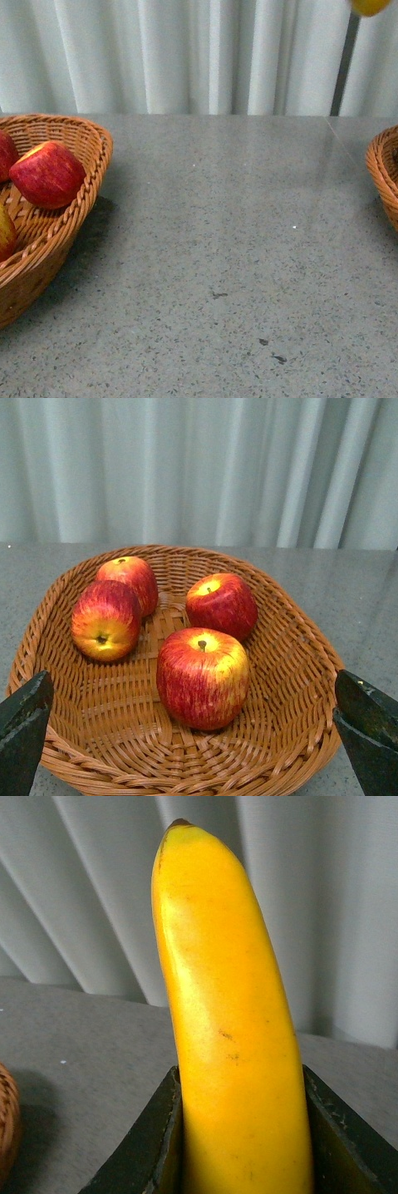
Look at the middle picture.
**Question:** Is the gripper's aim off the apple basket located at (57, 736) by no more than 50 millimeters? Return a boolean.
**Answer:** false

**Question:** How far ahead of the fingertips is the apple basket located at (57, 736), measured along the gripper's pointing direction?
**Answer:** Looks like 4.4 centimeters.

